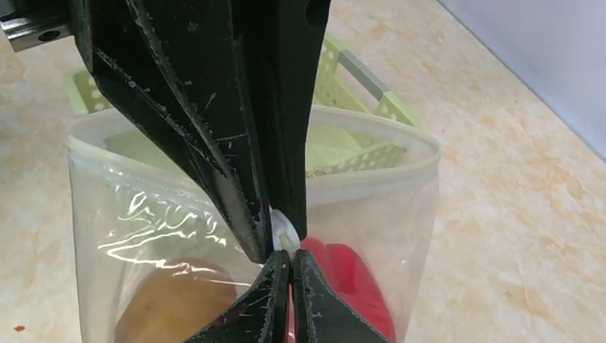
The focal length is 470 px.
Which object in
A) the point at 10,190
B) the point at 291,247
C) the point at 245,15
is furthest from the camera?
the point at 10,190

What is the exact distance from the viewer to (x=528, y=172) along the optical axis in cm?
57.6

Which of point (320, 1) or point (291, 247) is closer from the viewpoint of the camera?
point (320, 1)

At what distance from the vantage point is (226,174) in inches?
4.86

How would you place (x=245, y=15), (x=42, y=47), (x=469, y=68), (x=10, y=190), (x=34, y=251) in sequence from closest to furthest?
(x=245, y=15) < (x=34, y=251) < (x=10, y=190) < (x=42, y=47) < (x=469, y=68)

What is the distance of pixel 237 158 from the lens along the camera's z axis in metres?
0.119

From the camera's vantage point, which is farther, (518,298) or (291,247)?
(518,298)

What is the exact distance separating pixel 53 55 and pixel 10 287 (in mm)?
323

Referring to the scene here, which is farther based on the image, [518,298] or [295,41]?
[518,298]

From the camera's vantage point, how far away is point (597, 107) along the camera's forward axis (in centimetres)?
64.3

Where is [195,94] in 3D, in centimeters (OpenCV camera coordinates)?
(-2.3, -1.6, 10.2)

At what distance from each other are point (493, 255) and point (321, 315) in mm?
438

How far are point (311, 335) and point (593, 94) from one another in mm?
704

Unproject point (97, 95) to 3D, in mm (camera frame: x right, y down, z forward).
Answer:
(-207, -76, 477)

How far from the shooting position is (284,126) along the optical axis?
0.402 ft

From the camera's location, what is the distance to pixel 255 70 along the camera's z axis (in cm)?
11.4

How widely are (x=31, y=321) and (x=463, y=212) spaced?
0.429 m

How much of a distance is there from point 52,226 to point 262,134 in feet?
1.242

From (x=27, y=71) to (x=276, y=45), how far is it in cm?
56.5

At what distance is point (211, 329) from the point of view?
3.34 inches

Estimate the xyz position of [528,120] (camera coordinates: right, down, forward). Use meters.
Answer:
(0.312, -0.070, 0.648)

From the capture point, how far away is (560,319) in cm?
44.0

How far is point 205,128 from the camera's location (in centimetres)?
10.9
